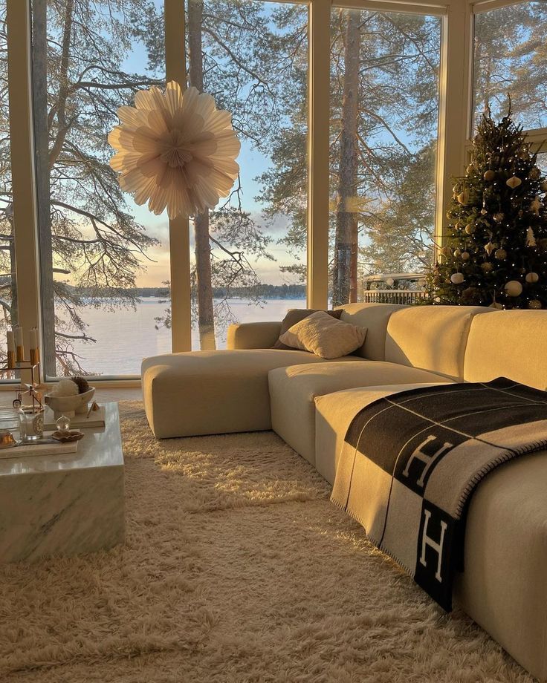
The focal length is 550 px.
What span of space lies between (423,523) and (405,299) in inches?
160

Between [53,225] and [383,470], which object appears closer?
[383,470]

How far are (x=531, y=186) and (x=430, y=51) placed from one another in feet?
6.32

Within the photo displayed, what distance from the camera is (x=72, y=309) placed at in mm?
4918

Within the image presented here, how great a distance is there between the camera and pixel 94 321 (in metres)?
4.96

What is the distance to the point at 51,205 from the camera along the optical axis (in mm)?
4828

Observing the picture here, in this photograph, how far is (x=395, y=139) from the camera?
529 centimetres

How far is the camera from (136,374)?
505cm

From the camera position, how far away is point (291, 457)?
8.55 ft

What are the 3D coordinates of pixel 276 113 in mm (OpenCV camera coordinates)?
(31, -2138, 5109)

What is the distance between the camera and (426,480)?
1.44m

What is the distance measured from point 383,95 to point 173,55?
1.98m

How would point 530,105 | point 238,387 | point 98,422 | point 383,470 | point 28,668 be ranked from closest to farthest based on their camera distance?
point 28,668 → point 383,470 → point 98,422 → point 238,387 → point 530,105

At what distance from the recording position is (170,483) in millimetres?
2271

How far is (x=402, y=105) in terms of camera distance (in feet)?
17.3

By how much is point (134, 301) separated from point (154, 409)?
2318 mm

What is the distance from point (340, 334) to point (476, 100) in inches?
131

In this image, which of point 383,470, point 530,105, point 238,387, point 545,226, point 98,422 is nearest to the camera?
point 383,470

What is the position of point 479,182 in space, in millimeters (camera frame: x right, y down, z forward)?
(1669, -1290, 4418)

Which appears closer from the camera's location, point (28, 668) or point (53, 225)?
point (28, 668)

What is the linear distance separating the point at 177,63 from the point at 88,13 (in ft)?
2.80

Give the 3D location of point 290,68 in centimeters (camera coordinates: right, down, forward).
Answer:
(16, -255, 509)

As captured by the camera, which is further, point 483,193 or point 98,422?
point 483,193
